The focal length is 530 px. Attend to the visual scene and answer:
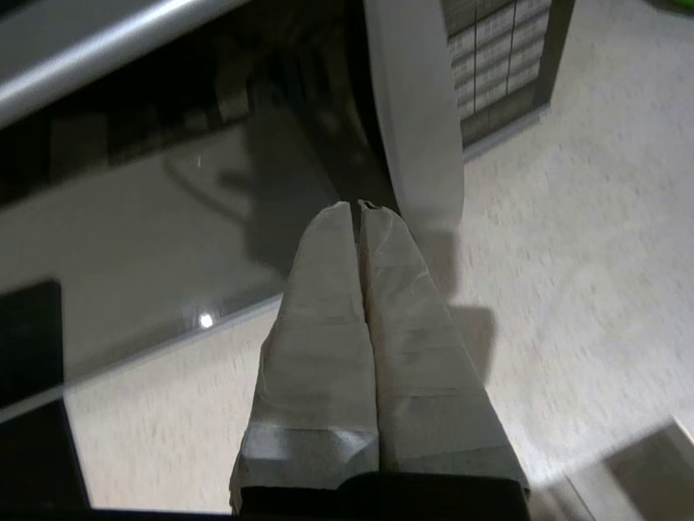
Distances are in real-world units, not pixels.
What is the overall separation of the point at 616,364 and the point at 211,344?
27.9 centimetres

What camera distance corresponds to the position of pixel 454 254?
380 mm

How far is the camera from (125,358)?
1.277ft

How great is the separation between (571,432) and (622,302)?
8.9 cm

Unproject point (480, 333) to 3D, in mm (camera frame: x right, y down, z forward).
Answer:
(89, 49, 362)

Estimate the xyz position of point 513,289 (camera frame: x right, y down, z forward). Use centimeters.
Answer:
(11.1, 1.9, 36.5)

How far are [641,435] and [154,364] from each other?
338 mm

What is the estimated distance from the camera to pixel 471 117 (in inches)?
13.48

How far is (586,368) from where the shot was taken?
342 millimetres

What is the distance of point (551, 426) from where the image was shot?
0.34 meters

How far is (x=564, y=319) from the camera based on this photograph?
352 millimetres

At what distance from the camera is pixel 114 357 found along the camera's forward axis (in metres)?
0.38

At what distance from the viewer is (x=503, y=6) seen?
0.27 meters

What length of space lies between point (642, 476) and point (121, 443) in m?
0.36

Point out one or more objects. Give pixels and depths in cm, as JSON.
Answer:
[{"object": "button panel", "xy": [497, 37], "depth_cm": 28.7}]
